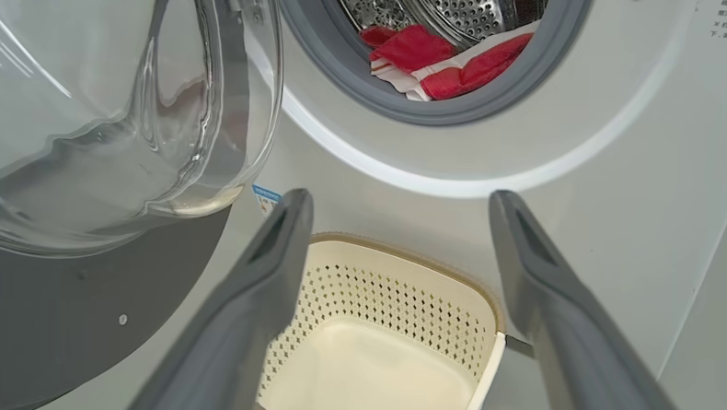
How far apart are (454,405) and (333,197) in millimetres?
263

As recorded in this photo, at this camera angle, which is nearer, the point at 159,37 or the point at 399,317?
the point at 159,37

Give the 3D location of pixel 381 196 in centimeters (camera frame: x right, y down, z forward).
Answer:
(1.9, -1.0, 50.2)

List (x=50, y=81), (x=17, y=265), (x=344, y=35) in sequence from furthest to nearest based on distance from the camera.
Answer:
(x=344, y=35) > (x=17, y=265) > (x=50, y=81)

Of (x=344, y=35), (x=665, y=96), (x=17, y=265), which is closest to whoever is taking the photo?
(x=17, y=265)

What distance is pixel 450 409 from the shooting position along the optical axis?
50.0cm

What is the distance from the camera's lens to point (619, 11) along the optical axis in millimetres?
282

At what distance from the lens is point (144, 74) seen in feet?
0.762

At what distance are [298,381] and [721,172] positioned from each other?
1.517 ft

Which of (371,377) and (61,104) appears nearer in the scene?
(61,104)

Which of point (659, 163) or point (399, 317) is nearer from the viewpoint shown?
point (659, 163)

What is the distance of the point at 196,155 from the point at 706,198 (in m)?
0.343

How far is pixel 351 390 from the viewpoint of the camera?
0.534 m

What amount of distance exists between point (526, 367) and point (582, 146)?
0.290 metres

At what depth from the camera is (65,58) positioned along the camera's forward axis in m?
0.196

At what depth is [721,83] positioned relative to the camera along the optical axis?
26.0 centimetres

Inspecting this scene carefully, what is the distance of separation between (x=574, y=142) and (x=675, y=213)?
0.288 feet

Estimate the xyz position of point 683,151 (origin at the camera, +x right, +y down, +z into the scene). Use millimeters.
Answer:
(218, -36, 298)

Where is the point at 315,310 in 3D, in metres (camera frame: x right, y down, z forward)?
(-0.060, 0.130, 0.585)

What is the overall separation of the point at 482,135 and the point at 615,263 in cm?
15.6

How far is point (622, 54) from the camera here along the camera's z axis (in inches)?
11.67

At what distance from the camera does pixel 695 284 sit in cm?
35.4

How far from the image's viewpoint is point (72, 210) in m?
0.231
